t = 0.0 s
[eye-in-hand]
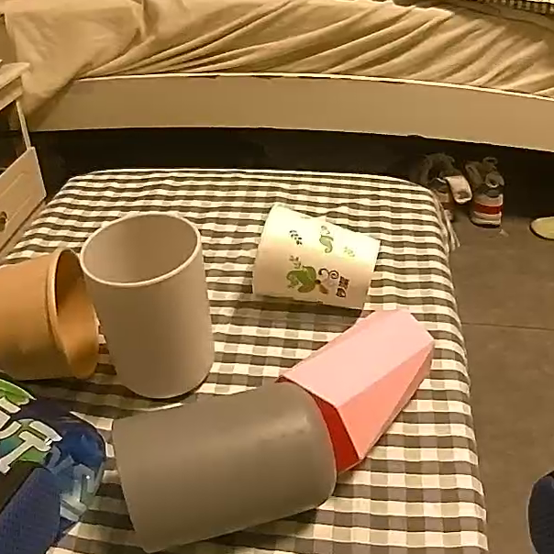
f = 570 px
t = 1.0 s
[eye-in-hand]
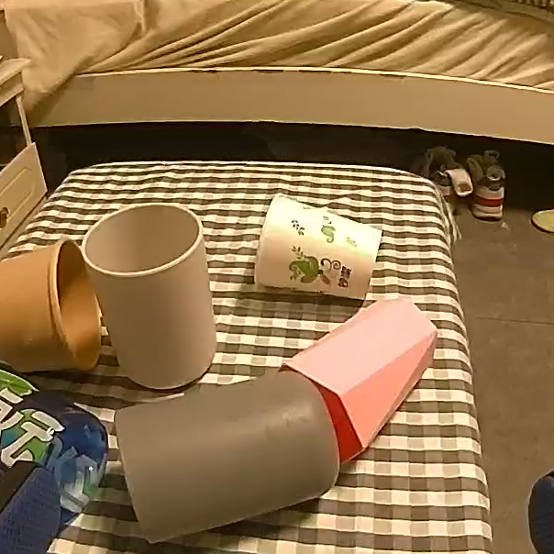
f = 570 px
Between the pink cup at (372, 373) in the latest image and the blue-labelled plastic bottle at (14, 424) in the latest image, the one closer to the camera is the blue-labelled plastic bottle.
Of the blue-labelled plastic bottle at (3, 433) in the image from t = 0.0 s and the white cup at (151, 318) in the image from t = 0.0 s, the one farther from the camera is the white cup.
